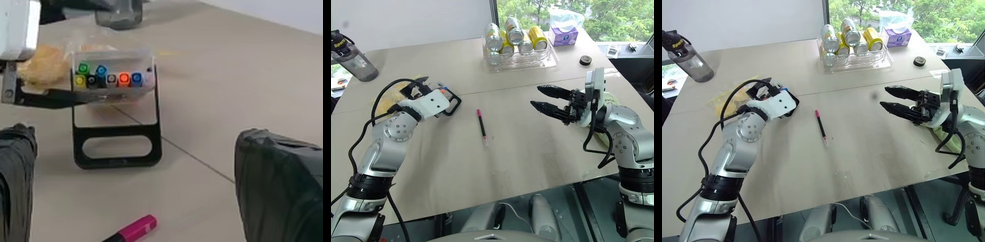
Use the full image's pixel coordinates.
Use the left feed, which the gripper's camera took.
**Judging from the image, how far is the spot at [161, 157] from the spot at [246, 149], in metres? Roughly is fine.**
It's about 0.35 metres.

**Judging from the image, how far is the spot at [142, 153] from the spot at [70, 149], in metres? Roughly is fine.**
It's about 0.07 metres.

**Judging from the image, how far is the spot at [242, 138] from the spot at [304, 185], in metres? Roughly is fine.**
It's about 0.03 metres.

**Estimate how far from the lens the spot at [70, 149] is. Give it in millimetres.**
I'd say 463 millimetres.

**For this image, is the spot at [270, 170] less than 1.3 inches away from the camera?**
No.

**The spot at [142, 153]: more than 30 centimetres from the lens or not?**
Yes.

